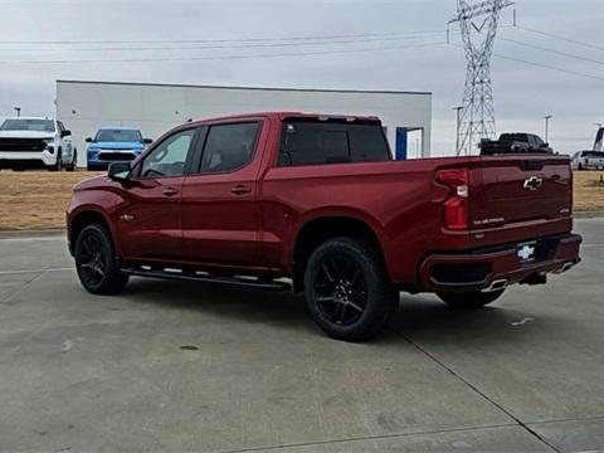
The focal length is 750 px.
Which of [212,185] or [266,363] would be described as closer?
[266,363]

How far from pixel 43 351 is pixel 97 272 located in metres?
2.66

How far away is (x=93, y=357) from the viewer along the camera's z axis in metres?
5.87

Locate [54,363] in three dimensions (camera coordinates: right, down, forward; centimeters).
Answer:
(-188, 104, 574)

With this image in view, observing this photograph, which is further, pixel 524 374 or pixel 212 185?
pixel 212 185

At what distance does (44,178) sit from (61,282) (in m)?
12.0

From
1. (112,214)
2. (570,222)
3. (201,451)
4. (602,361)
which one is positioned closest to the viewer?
(201,451)

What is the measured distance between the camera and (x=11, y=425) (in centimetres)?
443

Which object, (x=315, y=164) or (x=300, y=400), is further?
(x=315, y=164)

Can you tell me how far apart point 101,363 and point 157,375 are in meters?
0.59

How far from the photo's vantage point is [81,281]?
8.96m

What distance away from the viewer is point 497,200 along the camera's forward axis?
5771 mm

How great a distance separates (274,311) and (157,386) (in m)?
2.67

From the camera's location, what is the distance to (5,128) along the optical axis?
22038 millimetres

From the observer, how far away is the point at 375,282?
594 centimetres

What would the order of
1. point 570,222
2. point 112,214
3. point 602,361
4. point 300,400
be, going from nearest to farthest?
point 300,400 → point 602,361 → point 570,222 → point 112,214

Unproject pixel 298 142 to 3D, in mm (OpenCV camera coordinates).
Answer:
(-29, -789, 7043)

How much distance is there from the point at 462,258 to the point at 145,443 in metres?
2.66

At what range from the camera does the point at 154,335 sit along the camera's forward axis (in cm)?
665

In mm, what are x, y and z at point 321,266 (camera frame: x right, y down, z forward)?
(166, 337, 6346)

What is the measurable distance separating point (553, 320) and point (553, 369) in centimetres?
177

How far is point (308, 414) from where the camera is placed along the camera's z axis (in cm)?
457

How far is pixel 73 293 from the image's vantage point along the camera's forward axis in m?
8.79
